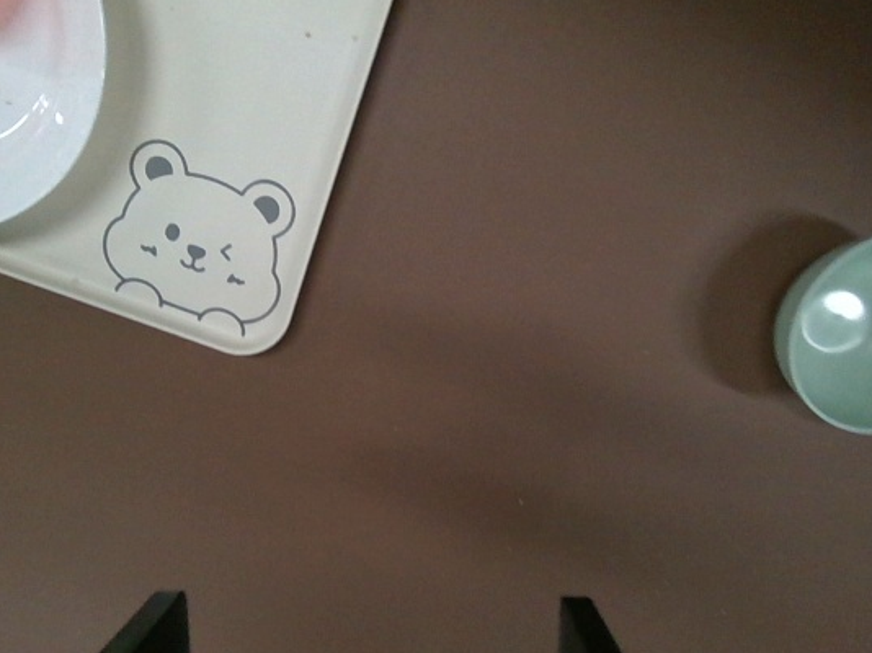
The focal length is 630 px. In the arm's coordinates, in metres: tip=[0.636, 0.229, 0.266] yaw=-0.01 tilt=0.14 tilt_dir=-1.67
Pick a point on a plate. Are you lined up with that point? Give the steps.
Plate: at (0, 88)
Spot straight below the gripper: (404, 370)
Gap right in the picture ≈ -0.238 m
Gap up in the picture ≈ 0.177 m
Picture right, in the arm's axes = (cos(yaw), sin(yaw)) = (cos(-0.01), sin(-0.01)) = (1.000, -0.010)
Picture up, in the arm's axes = (-sin(yaw), cos(yaw)) = (0.010, 1.000)
Move = gap right · picture right + gap up · picture up = -0.238 · (1.000, -0.010) + 0.177 · (0.010, 1.000) = (-0.236, 0.179) m
Target = tip + move = (0.636, 0.229) + (-0.236, 0.179) = (0.400, 0.408) m
Length of the move = √((-0.236)² + 0.179²) = 0.296 m
Lined up (within 0.02 m)? 0.296 ≥ 0.02, so no
